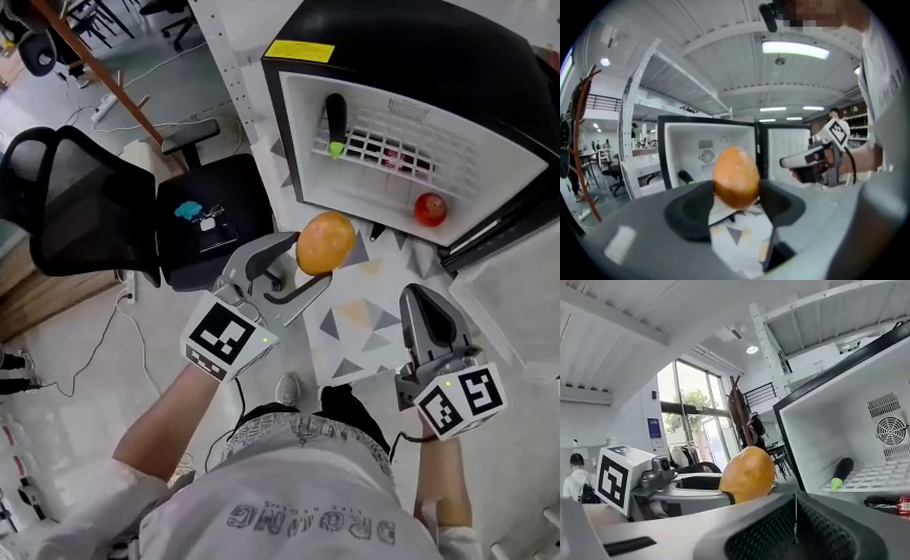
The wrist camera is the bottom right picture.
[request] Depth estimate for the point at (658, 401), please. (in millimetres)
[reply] 4023 mm
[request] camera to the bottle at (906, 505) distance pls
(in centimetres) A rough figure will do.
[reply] 21 cm
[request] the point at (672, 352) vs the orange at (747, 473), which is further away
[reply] The point at (672, 352)
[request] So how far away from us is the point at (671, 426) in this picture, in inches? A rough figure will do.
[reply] 178 in
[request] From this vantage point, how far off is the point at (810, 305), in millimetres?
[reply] 714 mm
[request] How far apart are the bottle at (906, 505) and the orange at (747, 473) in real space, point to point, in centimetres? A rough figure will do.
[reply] 42 cm
